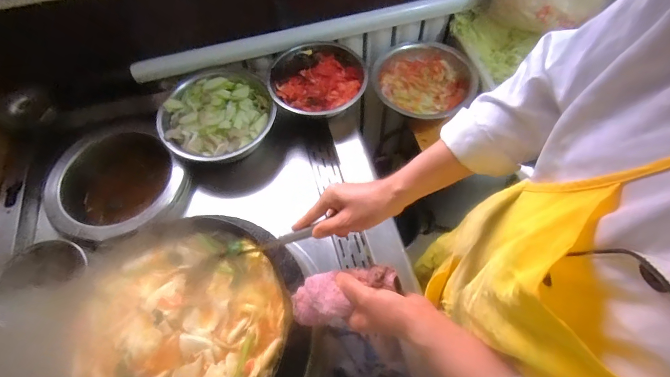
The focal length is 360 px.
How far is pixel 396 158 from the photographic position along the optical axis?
145.5cm

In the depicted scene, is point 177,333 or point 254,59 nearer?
point 177,333

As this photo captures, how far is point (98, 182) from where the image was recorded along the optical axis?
2.792 ft

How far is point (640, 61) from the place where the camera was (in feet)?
0.827

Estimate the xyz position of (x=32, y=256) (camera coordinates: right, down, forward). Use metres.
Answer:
(-0.554, 0.125, 0.654)

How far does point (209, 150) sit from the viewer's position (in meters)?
0.801

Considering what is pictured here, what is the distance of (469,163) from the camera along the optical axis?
44.2cm

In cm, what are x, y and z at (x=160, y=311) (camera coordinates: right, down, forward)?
(-28.2, 19.9, 57.6)

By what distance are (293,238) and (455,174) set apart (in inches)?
9.78

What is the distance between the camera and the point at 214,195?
822 mm

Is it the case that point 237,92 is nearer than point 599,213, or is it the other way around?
point 599,213

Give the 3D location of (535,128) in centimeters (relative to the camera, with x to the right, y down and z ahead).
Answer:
(22.2, -6.7, 39.7)

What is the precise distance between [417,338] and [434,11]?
0.849 m

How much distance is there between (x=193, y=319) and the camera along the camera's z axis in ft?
1.861

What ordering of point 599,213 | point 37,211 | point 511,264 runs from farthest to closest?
point 37,211
point 511,264
point 599,213

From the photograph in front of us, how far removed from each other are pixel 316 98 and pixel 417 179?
48.9 cm

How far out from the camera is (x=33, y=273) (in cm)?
64.0

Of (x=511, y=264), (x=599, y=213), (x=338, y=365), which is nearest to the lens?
(x=599, y=213)

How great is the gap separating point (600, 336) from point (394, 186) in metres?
0.252

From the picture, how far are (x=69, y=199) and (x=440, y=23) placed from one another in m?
1.039

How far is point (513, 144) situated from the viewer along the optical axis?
1.367 feet

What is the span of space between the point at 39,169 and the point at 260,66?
1.900 feet

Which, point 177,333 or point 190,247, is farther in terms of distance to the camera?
point 190,247
